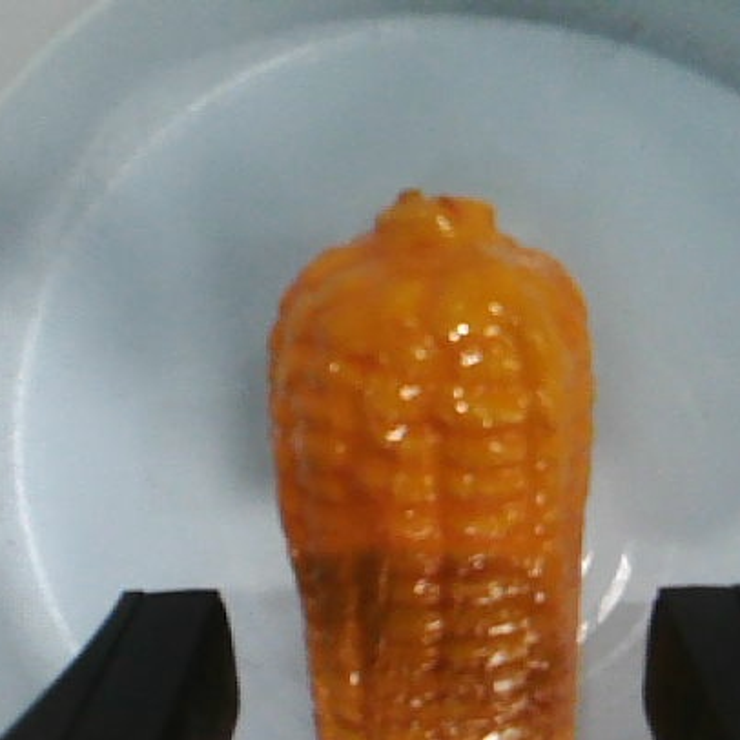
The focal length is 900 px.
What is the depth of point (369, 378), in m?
0.105
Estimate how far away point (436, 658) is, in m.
0.115
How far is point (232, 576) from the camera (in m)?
0.160
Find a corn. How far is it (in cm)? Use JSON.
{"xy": [431, 350], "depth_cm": 10.4}
